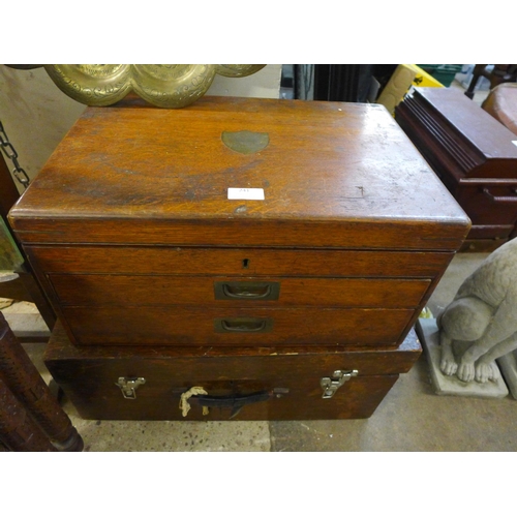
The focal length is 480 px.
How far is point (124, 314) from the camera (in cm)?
51.5
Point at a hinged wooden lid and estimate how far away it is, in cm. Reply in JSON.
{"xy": [268, 156], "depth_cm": 50.7}
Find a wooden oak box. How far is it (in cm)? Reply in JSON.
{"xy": [240, 252], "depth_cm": 46.3}
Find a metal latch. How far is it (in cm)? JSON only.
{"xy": [336, 382], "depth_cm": 60.6}
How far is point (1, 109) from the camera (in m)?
0.673
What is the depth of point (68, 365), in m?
0.559
